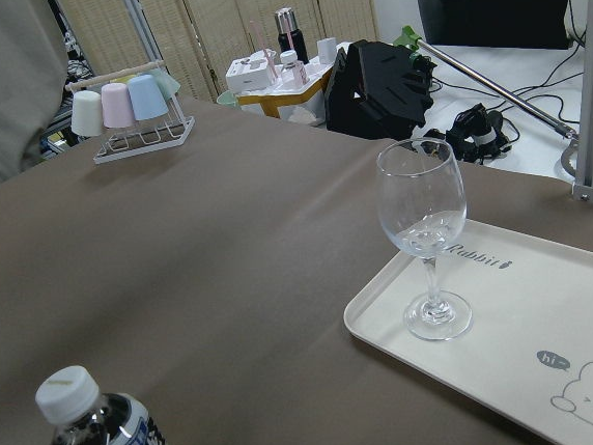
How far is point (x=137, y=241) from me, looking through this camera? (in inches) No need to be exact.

32 in

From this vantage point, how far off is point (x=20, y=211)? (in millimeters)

1051 mm

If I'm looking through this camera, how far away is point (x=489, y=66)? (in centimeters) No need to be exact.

126 cm

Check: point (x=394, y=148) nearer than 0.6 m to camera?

Yes

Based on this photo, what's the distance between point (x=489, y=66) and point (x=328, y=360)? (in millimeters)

1050 mm

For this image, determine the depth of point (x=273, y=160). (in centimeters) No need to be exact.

91 cm

